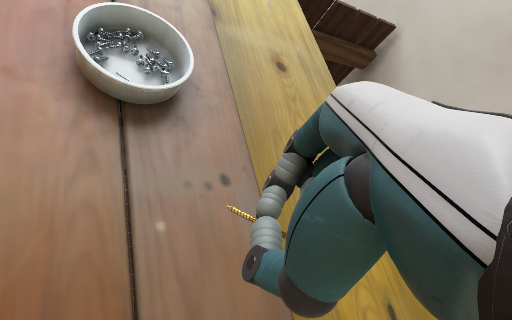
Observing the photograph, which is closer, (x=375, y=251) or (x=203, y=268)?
(x=375, y=251)

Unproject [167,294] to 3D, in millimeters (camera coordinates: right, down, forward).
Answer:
(-57, 86, 203)

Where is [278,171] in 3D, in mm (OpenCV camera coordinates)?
(13, 6, 176)

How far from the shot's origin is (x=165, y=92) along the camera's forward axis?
0.263 meters

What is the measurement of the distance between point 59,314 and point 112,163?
99 millimetres

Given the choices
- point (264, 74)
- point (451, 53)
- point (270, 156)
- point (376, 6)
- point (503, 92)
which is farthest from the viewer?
point (376, 6)

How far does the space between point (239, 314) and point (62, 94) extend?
205 millimetres

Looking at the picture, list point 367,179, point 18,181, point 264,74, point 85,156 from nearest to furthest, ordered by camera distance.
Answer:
point 367,179
point 18,181
point 85,156
point 264,74

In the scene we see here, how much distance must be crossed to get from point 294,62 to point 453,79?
2.470 feet

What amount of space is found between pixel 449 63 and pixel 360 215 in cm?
122.9

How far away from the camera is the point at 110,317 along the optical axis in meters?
0.182

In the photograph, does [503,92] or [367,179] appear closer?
[367,179]

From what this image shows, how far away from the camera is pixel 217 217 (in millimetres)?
248

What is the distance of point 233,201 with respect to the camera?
263mm

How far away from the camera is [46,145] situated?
0.693ft

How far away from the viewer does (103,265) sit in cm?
19.3

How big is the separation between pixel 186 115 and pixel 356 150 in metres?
0.212

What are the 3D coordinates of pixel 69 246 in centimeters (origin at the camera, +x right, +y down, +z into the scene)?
(-11.2, 5.2, 18.9)

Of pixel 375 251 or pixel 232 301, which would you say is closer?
pixel 375 251

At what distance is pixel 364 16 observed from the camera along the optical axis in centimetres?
113.8

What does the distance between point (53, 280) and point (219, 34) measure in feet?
1.509

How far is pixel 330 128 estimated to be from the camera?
117mm

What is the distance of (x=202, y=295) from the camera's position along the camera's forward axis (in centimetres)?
21.3
